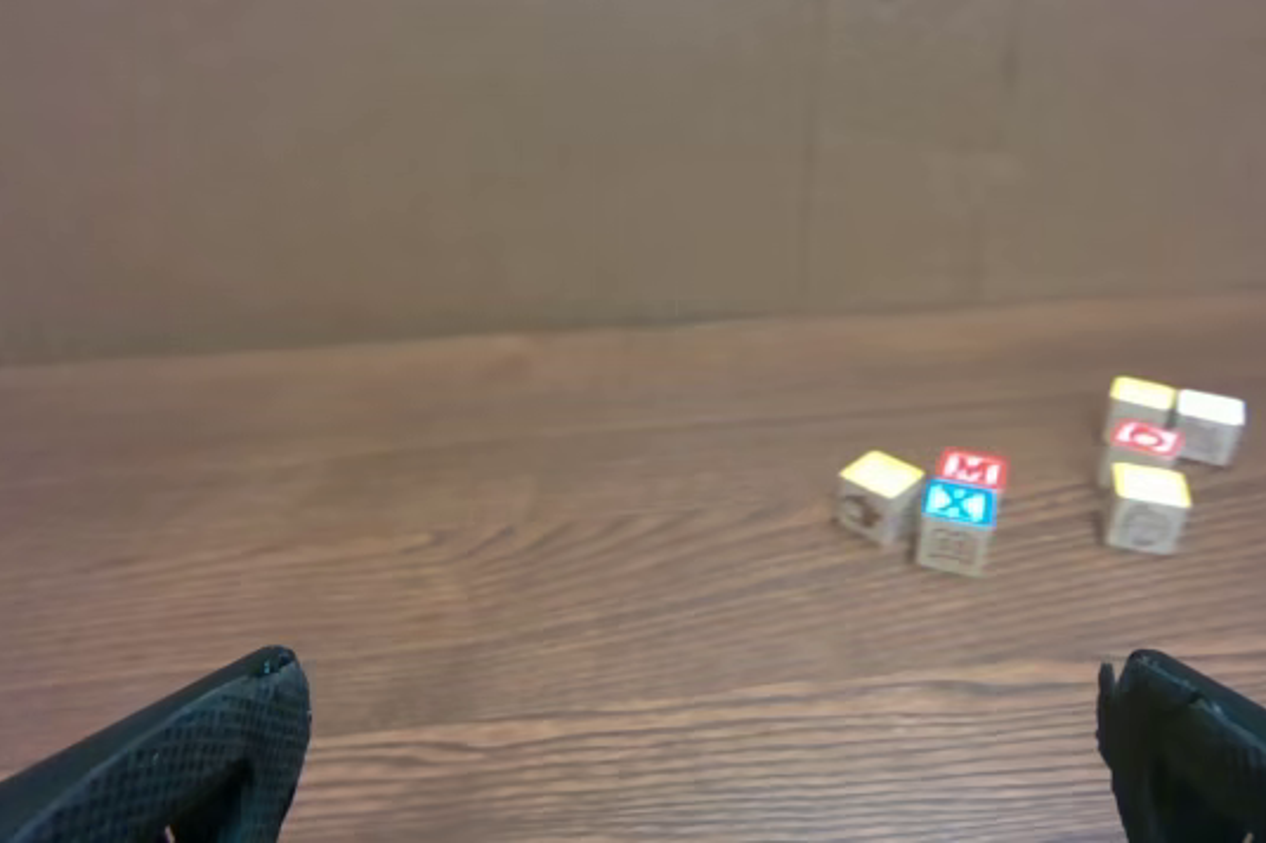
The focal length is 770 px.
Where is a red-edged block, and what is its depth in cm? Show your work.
Location: (964, 466)
Endpoints: (937, 460), (1004, 475)
Apparent size = sqrt((1004 - 937)^2 + (475 - 460)^2) = 69 px
Real size: about 3.2 cm
Depth = focal length * real size / apparent size = 770 * 3.2 / 69 = 35.7 cm
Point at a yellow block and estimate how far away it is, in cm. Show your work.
Location: (886, 475)
Endpoints: (856, 461), (911, 488)
Apparent size = sqrt((911 - 856)^2 + (488 - 461)^2) = 61 px
Real size: about 3.1 cm
Depth = focal length * real size / apparent size = 770 * 3.1 / 61 = 39.1 cm
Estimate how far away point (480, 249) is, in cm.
60.5
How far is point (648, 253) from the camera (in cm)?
61.4
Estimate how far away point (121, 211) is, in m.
0.58
